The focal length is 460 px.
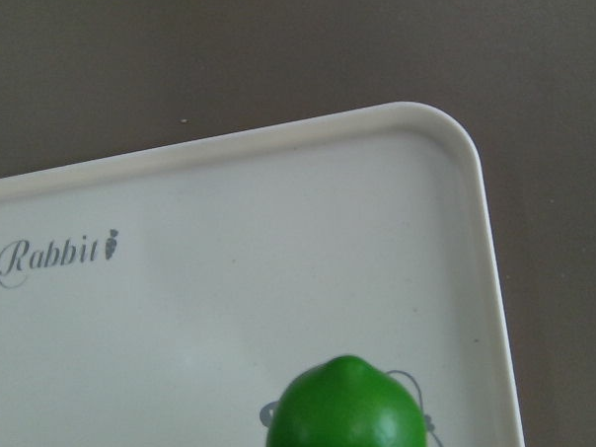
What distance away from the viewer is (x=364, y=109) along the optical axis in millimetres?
216

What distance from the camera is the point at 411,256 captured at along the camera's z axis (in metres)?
0.213

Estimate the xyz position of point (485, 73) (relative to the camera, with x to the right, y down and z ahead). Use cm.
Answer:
(8.7, -6.9, 21.0)

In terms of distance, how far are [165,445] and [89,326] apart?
3.07 inches

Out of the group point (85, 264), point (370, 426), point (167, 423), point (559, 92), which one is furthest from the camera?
point (85, 264)

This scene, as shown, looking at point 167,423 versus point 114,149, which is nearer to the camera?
point 167,423

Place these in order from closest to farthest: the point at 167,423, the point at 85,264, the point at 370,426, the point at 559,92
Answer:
1. the point at 370,426
2. the point at 559,92
3. the point at 167,423
4. the point at 85,264

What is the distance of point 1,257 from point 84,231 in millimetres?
62

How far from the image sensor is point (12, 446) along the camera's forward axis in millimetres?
265

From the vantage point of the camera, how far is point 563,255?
0.646ft

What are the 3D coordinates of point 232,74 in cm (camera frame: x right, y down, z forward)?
(-3.5, -8.0, 24.5)

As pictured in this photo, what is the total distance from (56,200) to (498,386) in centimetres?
25.5

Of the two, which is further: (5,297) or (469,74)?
(5,297)

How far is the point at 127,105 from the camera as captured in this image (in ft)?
0.859

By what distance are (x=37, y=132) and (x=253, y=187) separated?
14.5 cm

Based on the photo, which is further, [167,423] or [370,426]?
[167,423]

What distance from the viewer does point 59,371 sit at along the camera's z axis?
26.1 cm

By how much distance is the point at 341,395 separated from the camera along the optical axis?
118mm

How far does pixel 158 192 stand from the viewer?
0.825 ft

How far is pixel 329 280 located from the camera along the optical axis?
223 millimetres

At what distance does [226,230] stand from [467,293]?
0.401 feet

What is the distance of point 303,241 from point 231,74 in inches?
3.87

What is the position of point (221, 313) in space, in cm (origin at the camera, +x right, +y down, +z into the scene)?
(-4.0, 4.7, 23.7)
